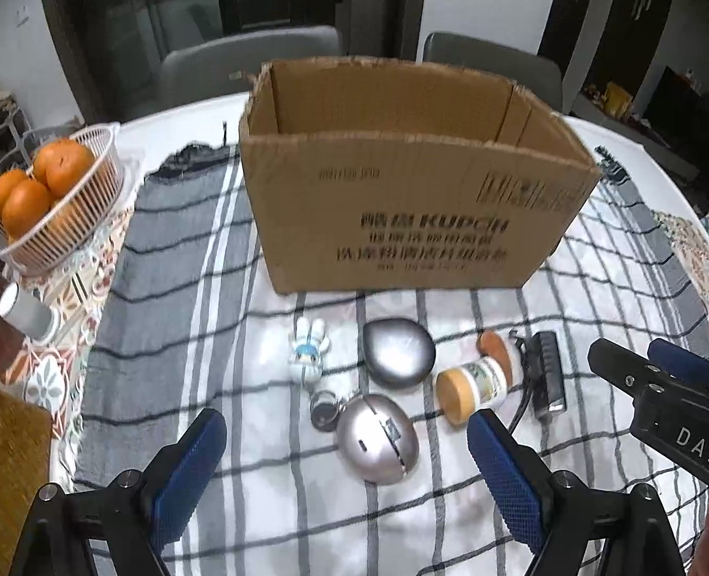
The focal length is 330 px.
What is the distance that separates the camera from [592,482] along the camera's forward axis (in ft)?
0.61

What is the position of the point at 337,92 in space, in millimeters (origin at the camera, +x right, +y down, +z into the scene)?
(-13, -174, 250)

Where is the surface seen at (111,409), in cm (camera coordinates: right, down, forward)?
(-20.7, 9.7, 20.4)

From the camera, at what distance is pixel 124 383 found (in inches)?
8.62

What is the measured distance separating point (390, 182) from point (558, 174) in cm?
10.5

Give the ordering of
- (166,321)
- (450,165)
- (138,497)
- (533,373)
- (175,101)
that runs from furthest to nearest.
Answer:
(175,101), (166,321), (533,373), (450,165), (138,497)

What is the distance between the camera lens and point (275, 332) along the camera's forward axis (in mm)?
250

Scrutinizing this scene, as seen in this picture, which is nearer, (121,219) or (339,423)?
(339,423)

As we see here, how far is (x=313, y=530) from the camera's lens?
0.17 meters

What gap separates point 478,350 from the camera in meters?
0.25

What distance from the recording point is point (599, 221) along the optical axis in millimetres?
361

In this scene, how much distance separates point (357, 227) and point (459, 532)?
0.22 meters

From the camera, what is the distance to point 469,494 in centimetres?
18.9

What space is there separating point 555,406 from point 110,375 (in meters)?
0.37

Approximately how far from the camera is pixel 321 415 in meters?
0.21

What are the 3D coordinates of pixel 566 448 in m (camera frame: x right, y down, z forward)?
(0.180, 0.128, 0.205)

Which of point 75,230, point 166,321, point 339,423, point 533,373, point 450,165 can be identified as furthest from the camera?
point 75,230

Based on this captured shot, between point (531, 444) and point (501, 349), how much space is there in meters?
0.08

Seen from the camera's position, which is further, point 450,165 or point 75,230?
point 75,230

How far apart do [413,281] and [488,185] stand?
10.8cm

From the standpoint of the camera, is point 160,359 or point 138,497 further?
point 160,359

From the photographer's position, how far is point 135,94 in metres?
1.10

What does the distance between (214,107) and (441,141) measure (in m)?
0.51
